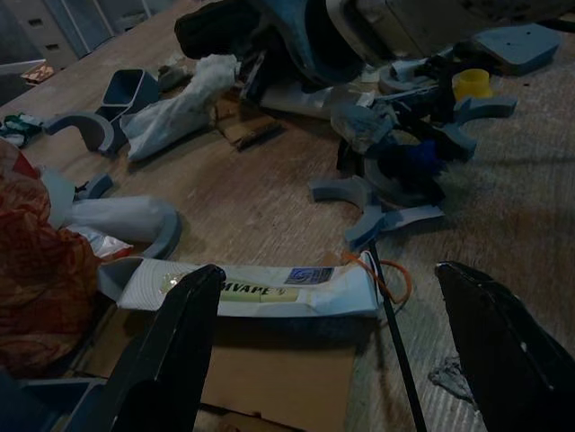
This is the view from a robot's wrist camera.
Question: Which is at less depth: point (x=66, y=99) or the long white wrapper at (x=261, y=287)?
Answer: The long white wrapper at (x=261, y=287).

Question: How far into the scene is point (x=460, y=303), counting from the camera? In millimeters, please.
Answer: 92 mm.

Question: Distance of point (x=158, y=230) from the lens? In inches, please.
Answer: 10 in.

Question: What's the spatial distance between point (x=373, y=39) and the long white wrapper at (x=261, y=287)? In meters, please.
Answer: 0.14 m.

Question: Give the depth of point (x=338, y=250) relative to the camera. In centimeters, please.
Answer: 22 cm.

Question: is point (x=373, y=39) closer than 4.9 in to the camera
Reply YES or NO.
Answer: NO.

